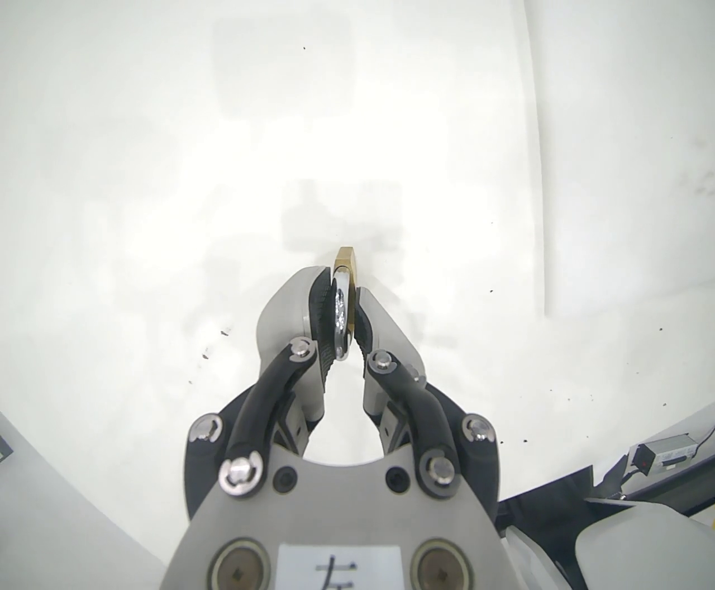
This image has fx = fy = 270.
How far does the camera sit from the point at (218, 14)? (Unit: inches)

4.7

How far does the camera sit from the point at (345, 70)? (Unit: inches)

5.0

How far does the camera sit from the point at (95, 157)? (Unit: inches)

5.5

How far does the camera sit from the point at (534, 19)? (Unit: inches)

4.7

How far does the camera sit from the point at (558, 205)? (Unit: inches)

5.9

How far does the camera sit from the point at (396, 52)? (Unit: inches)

4.9

